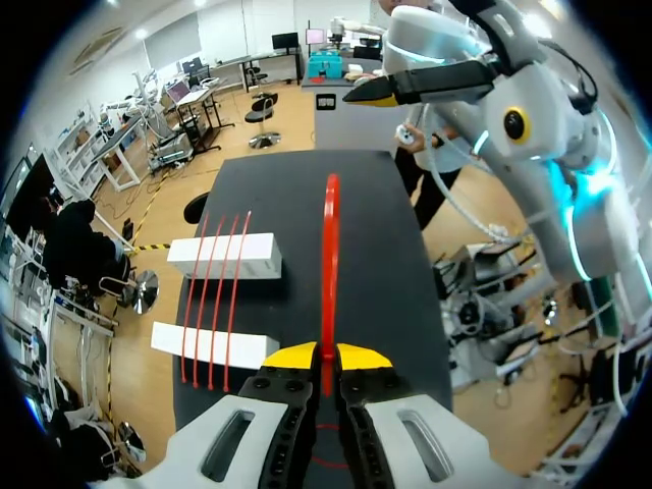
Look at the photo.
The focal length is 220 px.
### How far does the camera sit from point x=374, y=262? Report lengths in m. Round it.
approximately 0.55 meters

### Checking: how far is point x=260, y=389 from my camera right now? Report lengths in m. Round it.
approximately 0.06 meters

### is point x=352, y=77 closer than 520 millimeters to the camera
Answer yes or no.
no

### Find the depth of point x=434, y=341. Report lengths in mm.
approximately 446 millimeters

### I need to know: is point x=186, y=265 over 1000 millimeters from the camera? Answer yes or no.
no

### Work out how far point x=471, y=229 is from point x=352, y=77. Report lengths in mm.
approximately 1600 millimeters

